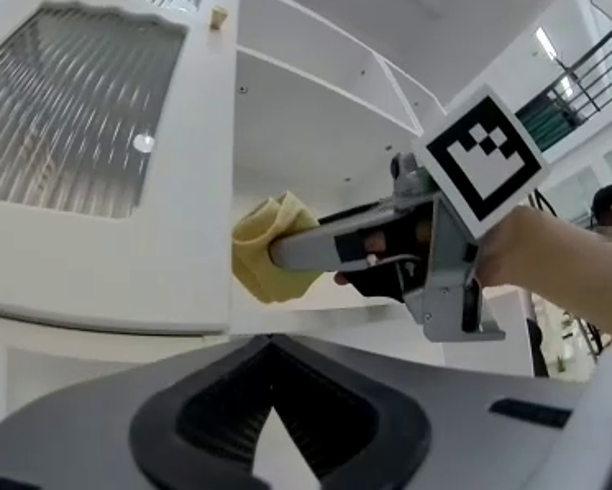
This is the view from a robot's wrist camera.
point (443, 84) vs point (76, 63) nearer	point (76, 63)
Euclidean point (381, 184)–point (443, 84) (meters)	5.11
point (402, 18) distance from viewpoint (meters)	2.99
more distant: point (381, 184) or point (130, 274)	point (381, 184)
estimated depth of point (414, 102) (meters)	0.71
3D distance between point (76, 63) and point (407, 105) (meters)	0.59
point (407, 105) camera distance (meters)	0.50
